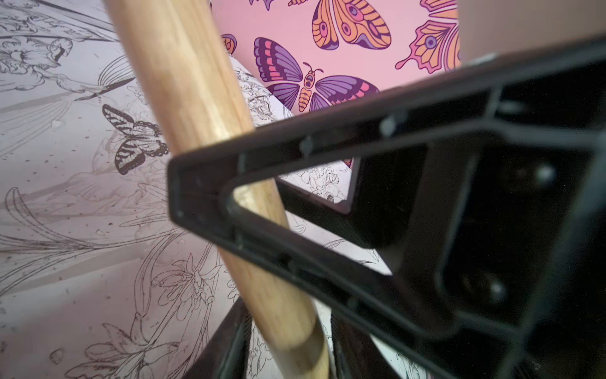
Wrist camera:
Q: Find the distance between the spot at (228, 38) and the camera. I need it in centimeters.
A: 56.2 cm
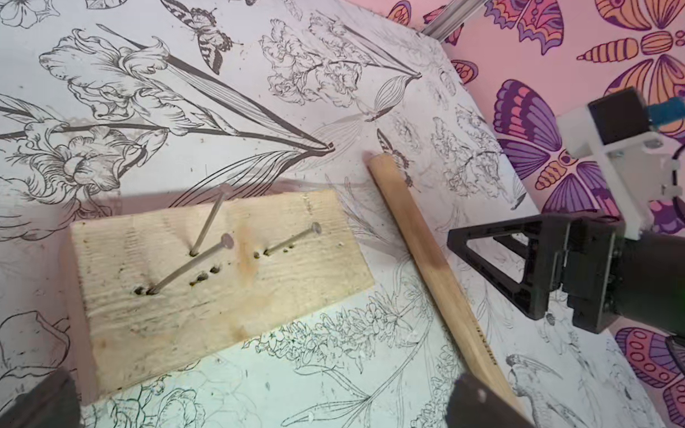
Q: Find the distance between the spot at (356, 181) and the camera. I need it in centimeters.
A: 41.6 cm
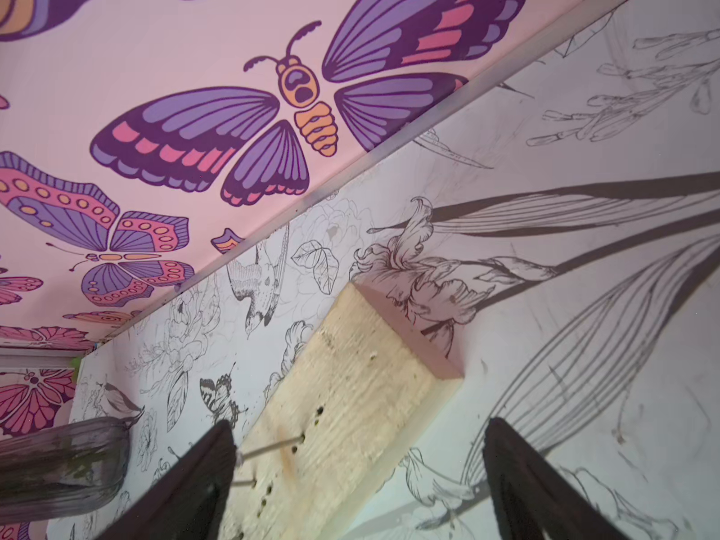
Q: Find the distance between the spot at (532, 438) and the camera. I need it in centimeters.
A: 15.5 cm
